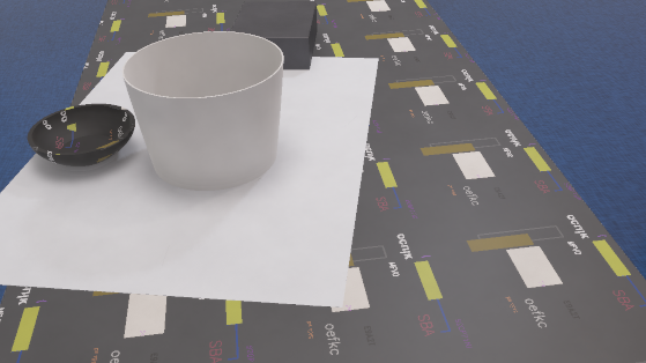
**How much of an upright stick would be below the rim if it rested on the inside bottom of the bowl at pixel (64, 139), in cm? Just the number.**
3

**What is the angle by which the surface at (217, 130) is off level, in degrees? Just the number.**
83

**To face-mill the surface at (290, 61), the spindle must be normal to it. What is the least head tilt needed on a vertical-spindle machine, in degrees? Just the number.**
90

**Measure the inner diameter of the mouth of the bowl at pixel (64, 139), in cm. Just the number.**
10

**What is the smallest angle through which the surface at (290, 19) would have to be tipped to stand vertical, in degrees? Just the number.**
90

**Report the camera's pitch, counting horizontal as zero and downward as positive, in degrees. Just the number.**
34

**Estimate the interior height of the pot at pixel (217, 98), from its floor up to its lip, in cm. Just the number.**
10

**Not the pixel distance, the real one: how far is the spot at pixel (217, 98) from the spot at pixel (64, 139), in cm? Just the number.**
24

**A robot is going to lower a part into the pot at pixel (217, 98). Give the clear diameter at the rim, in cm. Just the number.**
15

